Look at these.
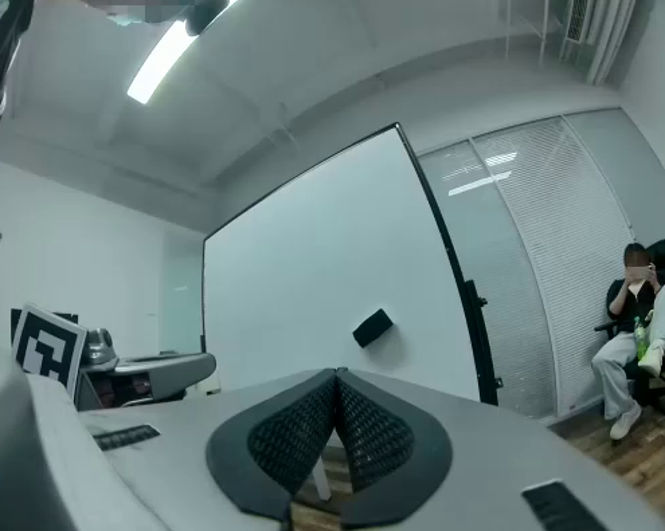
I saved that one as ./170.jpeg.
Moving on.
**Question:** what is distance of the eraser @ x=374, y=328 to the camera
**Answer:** It's 0.49 metres away.

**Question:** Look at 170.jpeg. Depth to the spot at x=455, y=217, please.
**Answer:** Its depth is about 1.45 metres.

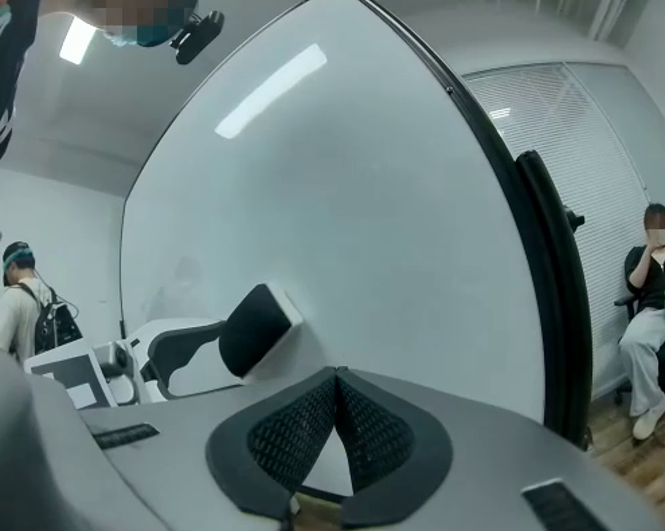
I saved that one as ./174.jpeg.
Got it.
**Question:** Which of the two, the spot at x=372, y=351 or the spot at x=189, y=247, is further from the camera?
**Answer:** The spot at x=189, y=247 lies farther out.

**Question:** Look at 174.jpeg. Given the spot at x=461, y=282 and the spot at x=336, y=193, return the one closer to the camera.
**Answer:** The spot at x=461, y=282 is nearer.

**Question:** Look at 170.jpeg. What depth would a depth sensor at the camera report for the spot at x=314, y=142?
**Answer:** The spot at x=314, y=142 sits about 2.21 metres away.

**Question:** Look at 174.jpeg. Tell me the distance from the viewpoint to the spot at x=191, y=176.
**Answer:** Its depth is about 0.33 metres.

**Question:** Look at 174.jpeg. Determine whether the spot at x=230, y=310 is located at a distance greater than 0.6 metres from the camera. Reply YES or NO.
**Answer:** NO

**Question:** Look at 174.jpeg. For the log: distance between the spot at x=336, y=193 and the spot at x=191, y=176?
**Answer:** I get 0.33 metres.

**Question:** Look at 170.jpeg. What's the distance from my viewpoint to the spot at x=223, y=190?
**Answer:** 2.86 metres.

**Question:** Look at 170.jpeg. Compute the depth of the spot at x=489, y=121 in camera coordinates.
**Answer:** 1.37 metres from the camera.

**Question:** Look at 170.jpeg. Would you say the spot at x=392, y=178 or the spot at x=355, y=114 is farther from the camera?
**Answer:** The spot at x=355, y=114 is deeper.

